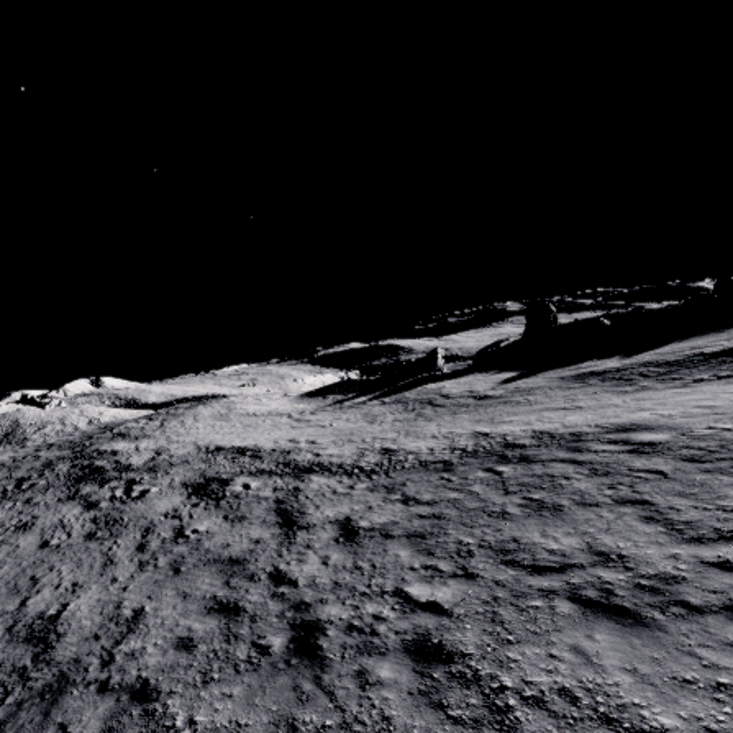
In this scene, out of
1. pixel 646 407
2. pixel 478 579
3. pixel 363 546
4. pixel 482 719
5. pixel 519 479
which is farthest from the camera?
pixel 646 407

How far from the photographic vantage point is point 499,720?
5.79 m

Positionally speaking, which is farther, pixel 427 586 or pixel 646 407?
pixel 646 407

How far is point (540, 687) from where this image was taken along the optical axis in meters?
6.16

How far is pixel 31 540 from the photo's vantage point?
631 inches

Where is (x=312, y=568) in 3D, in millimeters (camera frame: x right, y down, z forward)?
(-1132, 4030, 10584)

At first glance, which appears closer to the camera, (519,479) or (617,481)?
(617,481)

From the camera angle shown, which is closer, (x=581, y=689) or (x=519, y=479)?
(x=581, y=689)

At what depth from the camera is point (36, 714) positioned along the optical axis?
7.54 m

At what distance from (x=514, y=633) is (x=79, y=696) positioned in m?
6.44

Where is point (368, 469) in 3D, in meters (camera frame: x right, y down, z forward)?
(-0.04, 3.51, 17.97)

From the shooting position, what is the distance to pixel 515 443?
59.5 ft

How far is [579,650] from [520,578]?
1986mm

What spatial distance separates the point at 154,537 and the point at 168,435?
17830mm

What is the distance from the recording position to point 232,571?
11161mm

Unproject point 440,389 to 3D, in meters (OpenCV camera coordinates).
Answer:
(5.13, 1.71, 38.86)

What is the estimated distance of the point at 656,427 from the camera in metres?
16.5

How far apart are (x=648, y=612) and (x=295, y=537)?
7597mm

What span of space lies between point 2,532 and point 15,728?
1244 cm

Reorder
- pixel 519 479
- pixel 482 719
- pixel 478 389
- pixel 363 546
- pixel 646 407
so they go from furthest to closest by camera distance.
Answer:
pixel 478 389, pixel 646 407, pixel 519 479, pixel 363 546, pixel 482 719

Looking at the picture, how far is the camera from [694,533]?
9077mm

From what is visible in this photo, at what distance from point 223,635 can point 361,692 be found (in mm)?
3126

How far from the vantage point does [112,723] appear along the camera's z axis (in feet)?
22.8
